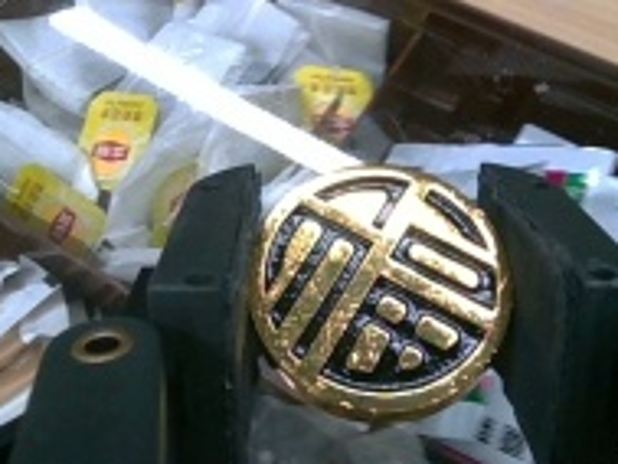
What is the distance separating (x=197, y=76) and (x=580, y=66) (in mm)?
116

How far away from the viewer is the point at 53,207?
8.47 inches

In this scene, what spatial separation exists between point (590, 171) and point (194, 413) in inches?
6.65

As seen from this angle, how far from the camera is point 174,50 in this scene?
0.228 metres

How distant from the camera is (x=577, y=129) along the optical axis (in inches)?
8.80

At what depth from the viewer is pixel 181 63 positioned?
223 mm

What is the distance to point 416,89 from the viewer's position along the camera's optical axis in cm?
24.9

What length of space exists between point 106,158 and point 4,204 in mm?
34

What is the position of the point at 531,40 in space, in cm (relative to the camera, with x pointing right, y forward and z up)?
(6.7, 21.1, 5.8)

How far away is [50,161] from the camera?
0.707ft

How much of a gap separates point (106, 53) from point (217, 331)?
0.191 meters

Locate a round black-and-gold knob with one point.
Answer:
[380, 289]

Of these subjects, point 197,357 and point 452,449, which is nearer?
point 197,357

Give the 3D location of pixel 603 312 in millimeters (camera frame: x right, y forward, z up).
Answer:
(28, 68, -7)

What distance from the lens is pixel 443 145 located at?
0.798 feet

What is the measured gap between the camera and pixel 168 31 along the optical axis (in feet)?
0.778

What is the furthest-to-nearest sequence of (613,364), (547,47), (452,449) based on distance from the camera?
(547,47)
(452,449)
(613,364)

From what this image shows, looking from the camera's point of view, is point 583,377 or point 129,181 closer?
point 583,377
